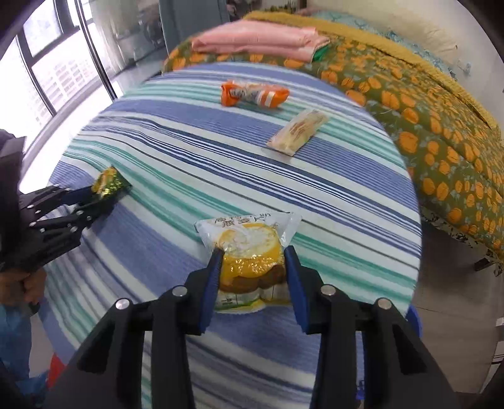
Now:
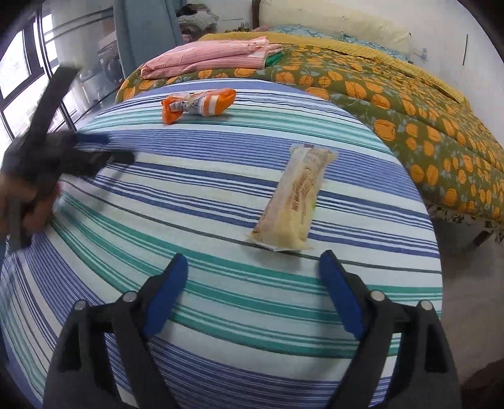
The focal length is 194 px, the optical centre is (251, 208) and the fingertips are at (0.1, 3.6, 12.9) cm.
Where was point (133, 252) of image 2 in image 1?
[201, 209]
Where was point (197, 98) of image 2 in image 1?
[256, 90]
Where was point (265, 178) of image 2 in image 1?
[308, 171]
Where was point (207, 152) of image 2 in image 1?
[263, 140]
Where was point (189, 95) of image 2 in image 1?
[248, 85]
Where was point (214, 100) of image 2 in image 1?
[270, 95]
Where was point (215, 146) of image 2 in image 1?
[270, 136]
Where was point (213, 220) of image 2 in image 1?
[267, 195]
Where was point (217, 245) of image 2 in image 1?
[267, 212]
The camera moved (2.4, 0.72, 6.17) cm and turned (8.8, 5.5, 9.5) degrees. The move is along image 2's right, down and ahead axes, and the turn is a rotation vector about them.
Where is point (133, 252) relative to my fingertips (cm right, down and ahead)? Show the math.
Same point in image 1: (201, 209)
Lens distortion: too large to triangulate
Depth by eye ~ 12.2 cm
Right of the camera ~ -8.8 cm
Down from the camera ~ 3.3 cm
From the fingertips = (right, down, depth) - fingertips = (-8.8, 3.3, 12.2) - (0.1, 3.6, 12.9) = (-8.9, -0.3, -0.7) cm
Between the fingers? no
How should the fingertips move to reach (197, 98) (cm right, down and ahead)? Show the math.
Same point in image 1: (256, 90)
Lens distortion: significant, but it mostly cancels in the depth
Corrected for the turn = (256, 90) rotated by (-8.8, -5.5, -9.5) degrees = (222, 129)
Shift in y = 129 - 98 = 31 px
Pixels from centre = 129 - 208 = -79 px
Depth = (focal length * move down - pixels from centre * move ahead) / shift = (194 * 0.72 - (-79) * 6.17) / 31 = (139.68 - (-487.43)) / 31 = 627.11 / 31 = 20.2 cm
Right of the camera ~ -6.5 cm
Down from the camera ~ -13.4 cm
From the fingertips = (right, down, depth) - fingertips = (-6.5, -13.4, 20.2) - (0.1, 3.6, 12.9) = (-6.6, -17.0, 7.3) cm
Between the fingers? no
